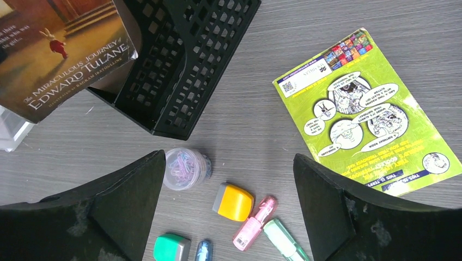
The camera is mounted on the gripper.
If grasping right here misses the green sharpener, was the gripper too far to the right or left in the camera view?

Right

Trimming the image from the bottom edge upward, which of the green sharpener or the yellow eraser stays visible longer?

The yellow eraser

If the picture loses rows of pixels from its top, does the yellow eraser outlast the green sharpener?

No

